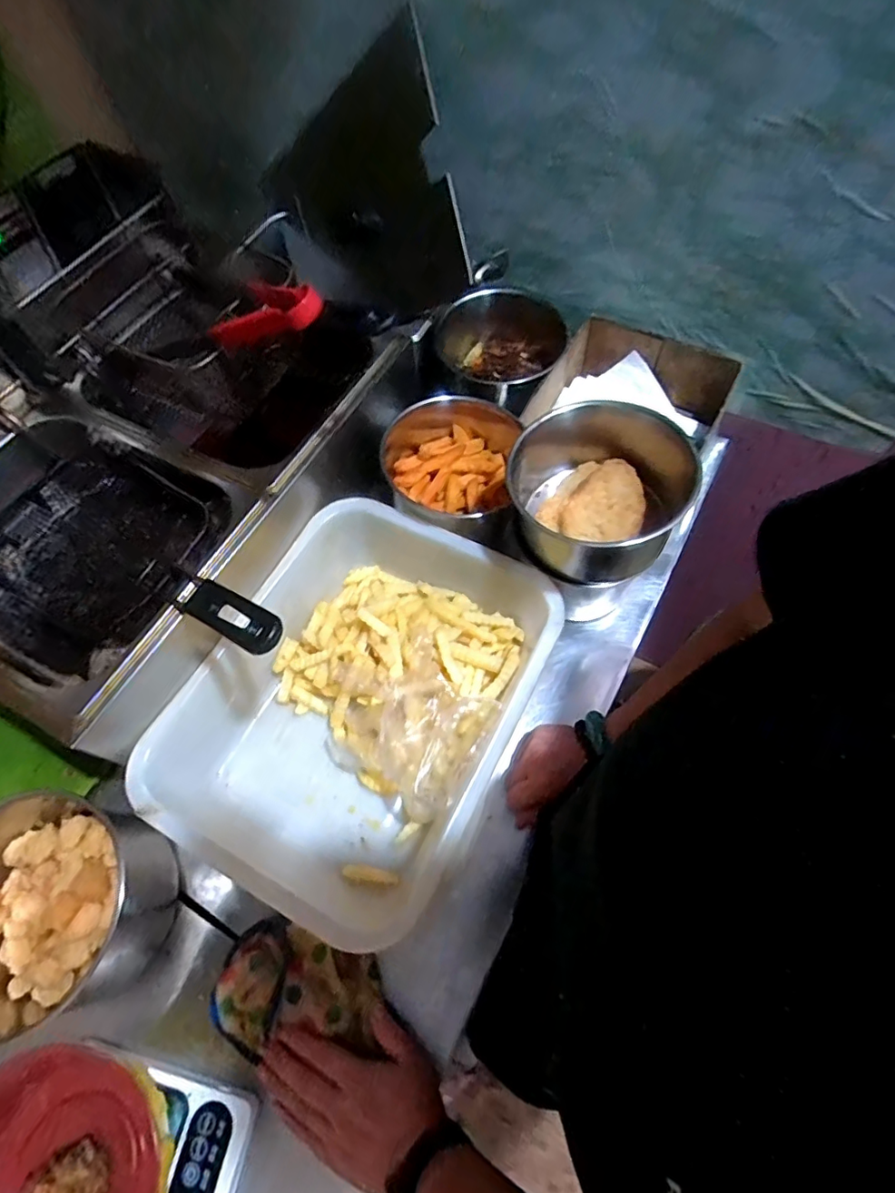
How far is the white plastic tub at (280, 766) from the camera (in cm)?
55.5
